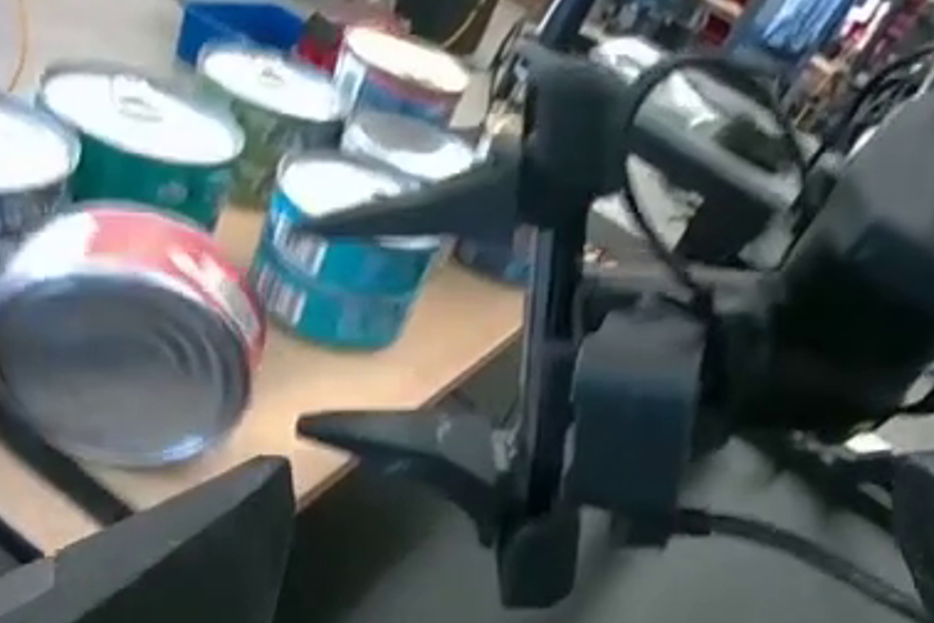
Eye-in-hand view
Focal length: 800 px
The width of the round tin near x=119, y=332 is 0.08 m.
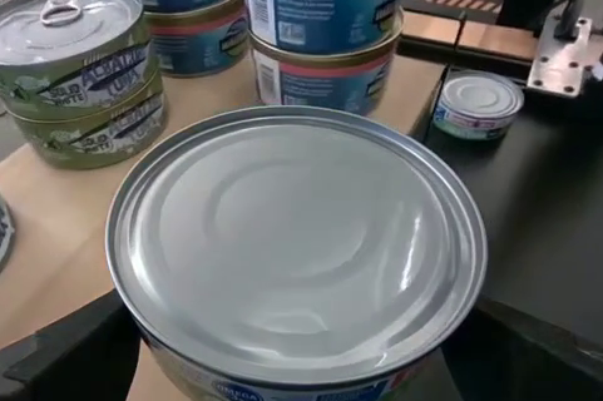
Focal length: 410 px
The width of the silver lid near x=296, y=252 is 0.08 m.
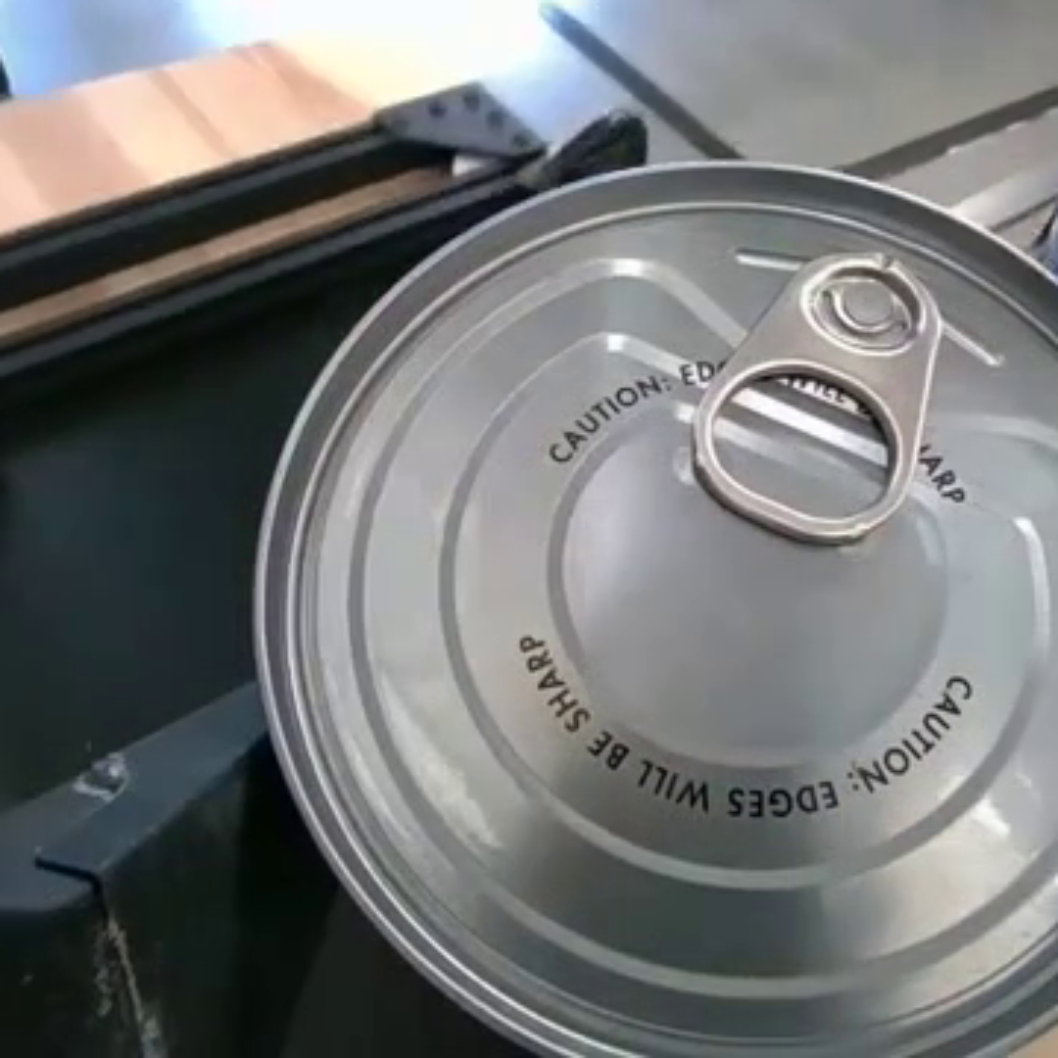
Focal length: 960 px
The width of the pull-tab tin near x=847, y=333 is 0.02 m.
